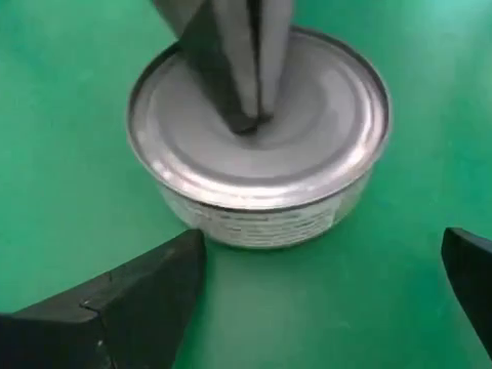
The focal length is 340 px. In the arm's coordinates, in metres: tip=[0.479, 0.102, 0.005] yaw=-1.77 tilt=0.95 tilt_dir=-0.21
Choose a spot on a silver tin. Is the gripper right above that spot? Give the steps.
Silver tin: at (263, 188)
Where the gripper would land: (324, 241)
Error right in the image ≈ -0.018 m
Error up in the image ≈ 0.005 m
Image right, in the arm's axes = (cos(yaw), sin(yaw)) = (cos(-1.77), sin(-1.77)) = (-0.198, -0.980)
Image up, in the arm's axes = (-sin(yaw), cos(yaw)) = (0.980, -0.198)
Move = error right × image right + error up × image up = -0.018 × (-0.198, -0.980) + 0.005 × (0.980, -0.198) = (0.008, 0.017) m
Target = tip + move = (0.479, 0.102) + (0.008, 0.017) = (0.487, 0.119) m
Length of the move = √(0.008² + 0.017²) = 0.019 m
Lined up (within 0.02 m)? 0.019 < 0.02, so yes
